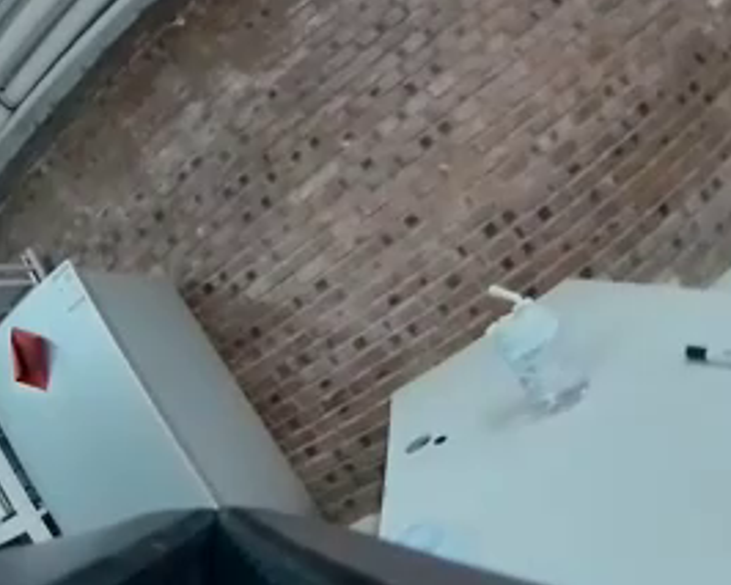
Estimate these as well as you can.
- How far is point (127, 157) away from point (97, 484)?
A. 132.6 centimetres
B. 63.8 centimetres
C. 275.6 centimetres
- A
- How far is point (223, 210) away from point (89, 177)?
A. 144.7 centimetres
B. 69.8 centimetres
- B
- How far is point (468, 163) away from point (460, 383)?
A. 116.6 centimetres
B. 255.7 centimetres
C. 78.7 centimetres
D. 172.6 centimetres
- C
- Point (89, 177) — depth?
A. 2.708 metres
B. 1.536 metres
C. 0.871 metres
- B
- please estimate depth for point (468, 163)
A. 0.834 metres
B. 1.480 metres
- B
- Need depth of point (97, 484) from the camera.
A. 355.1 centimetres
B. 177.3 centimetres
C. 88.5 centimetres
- C
